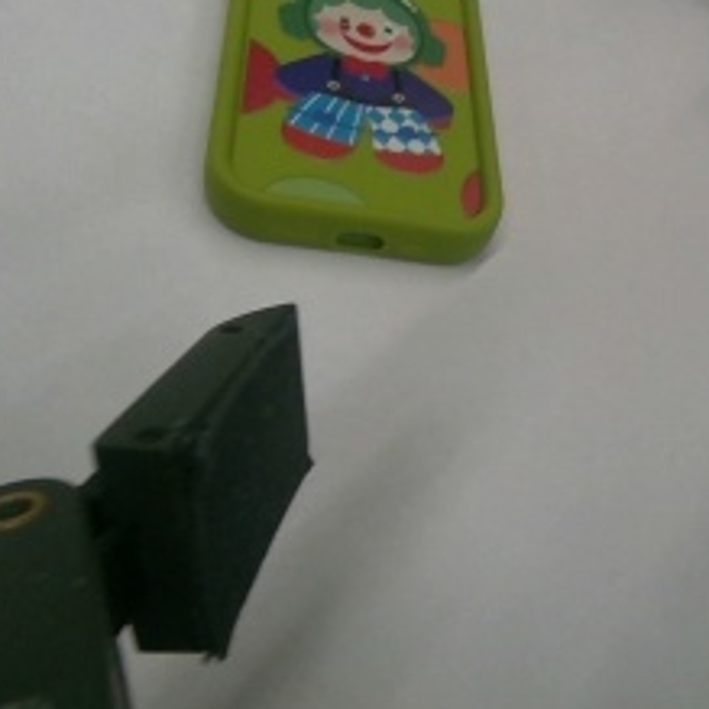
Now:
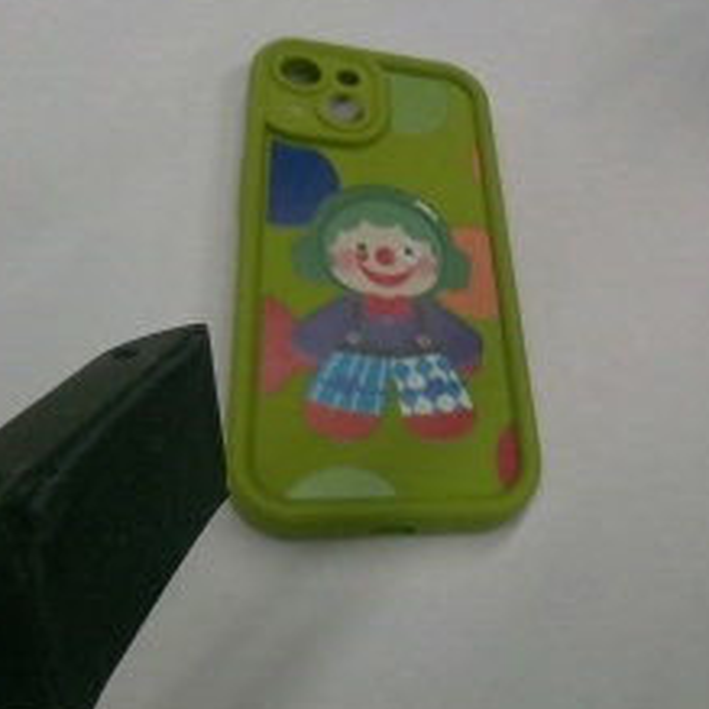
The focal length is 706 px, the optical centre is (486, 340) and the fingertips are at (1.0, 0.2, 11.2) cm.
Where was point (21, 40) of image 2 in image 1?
out of view
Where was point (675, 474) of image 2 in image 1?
[630, 253]
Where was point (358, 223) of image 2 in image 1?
[343, 2]
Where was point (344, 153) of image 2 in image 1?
out of view
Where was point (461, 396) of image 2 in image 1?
[431, 144]
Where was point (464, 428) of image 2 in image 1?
[432, 167]
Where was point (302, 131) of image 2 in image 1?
out of view
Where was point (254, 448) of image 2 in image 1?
[233, 151]
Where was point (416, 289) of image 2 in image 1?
[393, 59]
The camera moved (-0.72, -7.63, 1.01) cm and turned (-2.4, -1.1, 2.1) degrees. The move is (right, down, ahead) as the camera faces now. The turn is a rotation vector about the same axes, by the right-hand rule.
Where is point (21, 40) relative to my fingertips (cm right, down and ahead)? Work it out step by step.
Same point in image 1: out of view, so can't triangulate
Depth by eye ≈ 20.5 cm
Right of the camera ≈ -13.7 cm
Down from the camera ≈ -8.8 cm
From the fingertips = (right, down, depth) - fingertips = (-13.7, -8.8, 20.5) - (1.0, 0.2, 11.2) = (-14.7, -9.0, 9.3) cm
Is that point where the fingertips would close? no
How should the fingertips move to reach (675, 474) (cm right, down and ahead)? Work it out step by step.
Same point in image 1: (630, 253)
Lens distortion: small
Without the rotation = (630, 253) rotated by (2.4, 1.1, -2.1) degrees = (641, 217)
Parallax in y = 217 - 474 = -257 px
Pixels from centre = 217 - 340 = -123 px
Depth = (focal length · move down - pixels from centre · move ahead) / parallax = (706 · (-7.63) - (-123) · 1.01) / (-257) = (-5386.78 - (-124.23)) / (-257) = -5262.55 / (-257) = 20.5 cm
Right of the camera = (x - centre x) · depth / focal length = (675 - 486) · 20.5 / 706 = 5.5 cm
Down from the camera = (y - centre y) · depth / focal length = (474 - 340) · 20.5 / 706 = 3.9 cm
From the fingertips = (right, down, depth) - fingertips = (5.5, 3.9, 20.5) - (1.0, 0.2, 11.2) = (4.5, 3.7, 9.3) cm
Is that point where the fingertips would close? no
